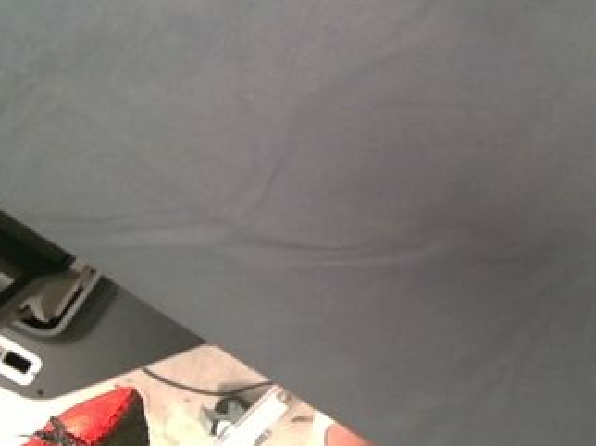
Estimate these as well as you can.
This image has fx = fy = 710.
(1) I need to know: is the spot at pixel (211, 117) over 10in from the camera?
(1) Yes (2) No
Solution: (1) Yes
(2) The spot at pixel (67, 384) to the spot at pixel (282, 0), how far?
(1) 54.7in (2) 34.3in
Solution: (2) 34.3in
(3) Looking at this photo, is the spot at pixel (128, 413) farther from the camera than the spot at pixel (195, 424)?
(1) Yes (2) No
Solution: (2) No
(4) Is the spot at pixel (282, 0) at a shallower depth than the spot at pixel (67, 384)?
(1) No (2) Yes
Solution: (2) Yes
(5) Given 20in, is the spot at pixel (369, 50) nearer the camera than that?
(1) Yes (2) No
Solution: (1) Yes
